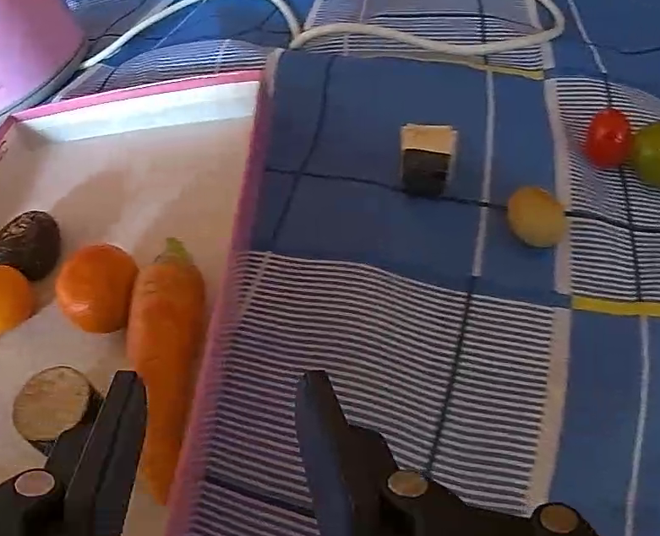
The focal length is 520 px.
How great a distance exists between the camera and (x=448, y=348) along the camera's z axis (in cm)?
20.1

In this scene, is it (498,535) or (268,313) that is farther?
(268,313)

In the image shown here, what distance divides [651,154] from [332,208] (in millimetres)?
167

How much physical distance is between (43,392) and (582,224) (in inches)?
9.60

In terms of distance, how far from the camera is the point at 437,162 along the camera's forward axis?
0.230 meters

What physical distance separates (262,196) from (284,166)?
0.075 ft

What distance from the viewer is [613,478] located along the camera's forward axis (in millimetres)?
158

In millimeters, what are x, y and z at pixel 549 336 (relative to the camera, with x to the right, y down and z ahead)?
(91, 28, 198)

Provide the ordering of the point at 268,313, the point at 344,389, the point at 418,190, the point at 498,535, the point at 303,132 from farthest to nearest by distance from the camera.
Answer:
1. the point at 303,132
2. the point at 418,190
3. the point at 268,313
4. the point at 344,389
5. the point at 498,535

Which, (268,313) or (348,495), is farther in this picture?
(268,313)

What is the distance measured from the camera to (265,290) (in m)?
0.226

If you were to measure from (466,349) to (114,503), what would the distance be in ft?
0.499

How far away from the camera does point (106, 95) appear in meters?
0.290

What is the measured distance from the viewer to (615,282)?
207 millimetres

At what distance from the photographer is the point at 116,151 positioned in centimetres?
29.6

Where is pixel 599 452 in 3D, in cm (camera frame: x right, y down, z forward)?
(10.3, 6.7, 16.5)

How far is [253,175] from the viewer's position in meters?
0.239

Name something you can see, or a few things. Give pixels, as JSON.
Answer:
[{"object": "cloth", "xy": [654, 417]}]
